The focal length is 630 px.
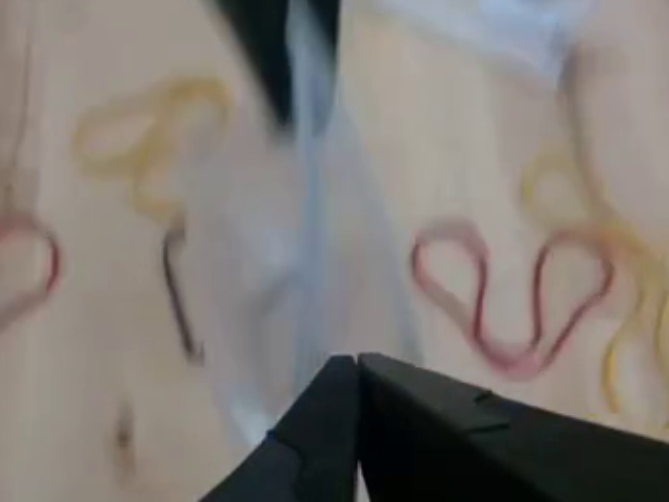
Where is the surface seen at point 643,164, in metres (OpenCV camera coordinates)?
(0.158, -0.044, 0.330)

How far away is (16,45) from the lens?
0.301 meters

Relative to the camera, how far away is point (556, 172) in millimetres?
320

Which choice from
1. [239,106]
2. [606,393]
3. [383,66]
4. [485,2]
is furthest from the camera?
[485,2]

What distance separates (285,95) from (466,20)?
27.5 centimetres

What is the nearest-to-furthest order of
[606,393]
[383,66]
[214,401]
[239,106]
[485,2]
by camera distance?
[214,401]
[606,393]
[239,106]
[383,66]
[485,2]

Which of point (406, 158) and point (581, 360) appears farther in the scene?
point (406, 158)

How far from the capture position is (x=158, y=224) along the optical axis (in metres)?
0.278

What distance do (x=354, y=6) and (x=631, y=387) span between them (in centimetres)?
23.5

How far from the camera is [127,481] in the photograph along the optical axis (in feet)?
0.777

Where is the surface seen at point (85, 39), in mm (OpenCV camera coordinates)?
(-126, -107, 308)

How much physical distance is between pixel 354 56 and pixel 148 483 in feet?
0.751

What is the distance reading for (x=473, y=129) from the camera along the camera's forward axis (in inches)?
12.69

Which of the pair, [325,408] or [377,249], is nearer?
[325,408]

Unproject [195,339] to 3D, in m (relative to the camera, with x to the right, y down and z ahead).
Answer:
(-0.060, 0.038, 0.262)

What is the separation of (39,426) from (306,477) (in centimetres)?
21.5

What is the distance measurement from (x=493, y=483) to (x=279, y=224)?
0.765ft

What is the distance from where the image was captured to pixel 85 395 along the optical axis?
0.246m

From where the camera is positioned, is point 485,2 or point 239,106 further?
point 485,2

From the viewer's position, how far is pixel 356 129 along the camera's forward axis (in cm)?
31.2

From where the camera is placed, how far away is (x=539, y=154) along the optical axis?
1.058 ft

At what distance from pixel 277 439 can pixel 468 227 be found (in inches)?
9.47

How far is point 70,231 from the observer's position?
27.0 centimetres
